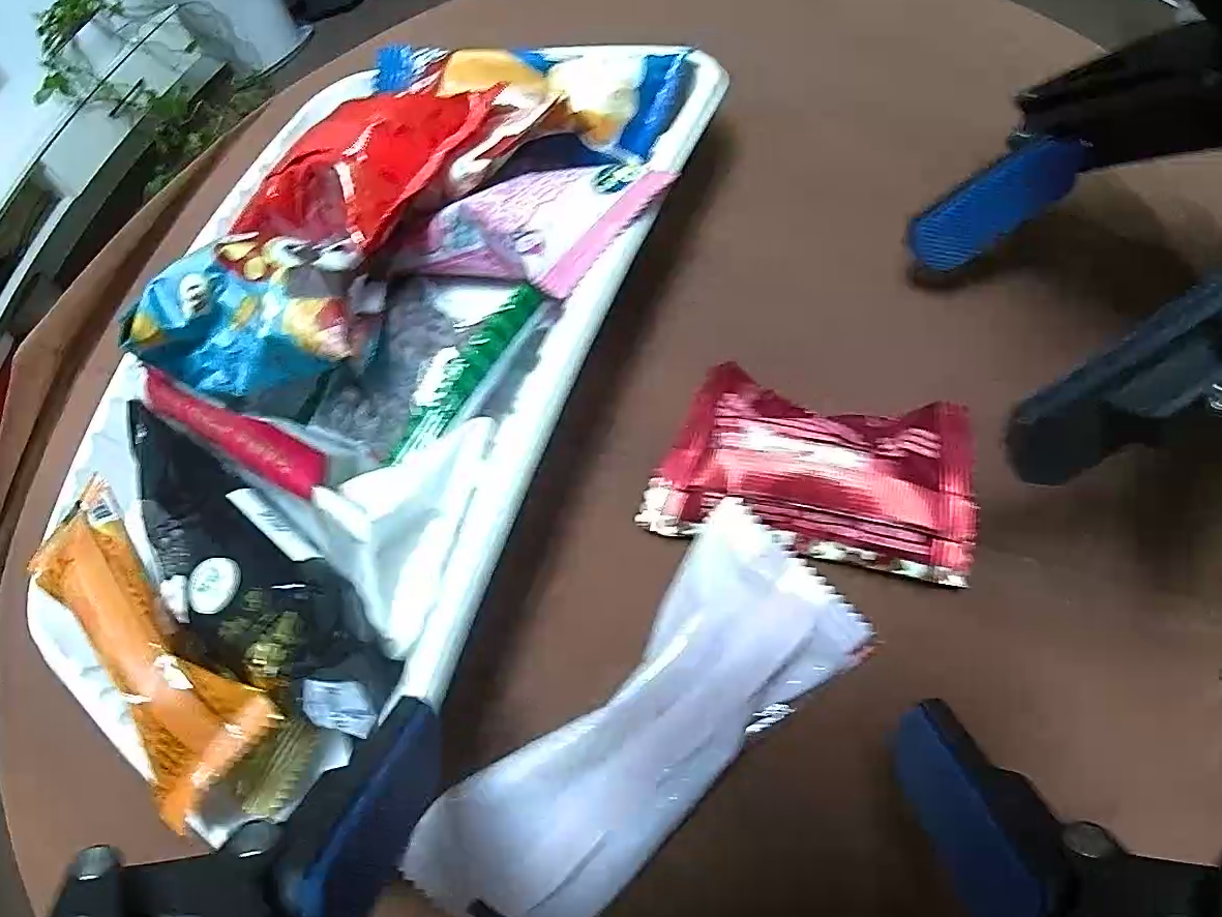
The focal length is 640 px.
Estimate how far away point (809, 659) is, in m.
0.15
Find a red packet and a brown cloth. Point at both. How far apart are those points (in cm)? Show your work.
Red packet: at (875, 493), depth ≈ 15.8 cm
Brown cloth: at (1168, 633), depth ≈ 14.4 cm
Difference across the image ≈ 10.3 cm
Depth difference = 15.8 - 14.4 = 1.4 cm
Total distance = √(difference across the image² + depth difference²) = √(10.3² + 1.4²) = 10.4 cm
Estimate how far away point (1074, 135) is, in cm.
13.6
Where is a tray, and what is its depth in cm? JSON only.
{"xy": [479, 526], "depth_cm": 15.0}
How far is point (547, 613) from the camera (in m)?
0.17
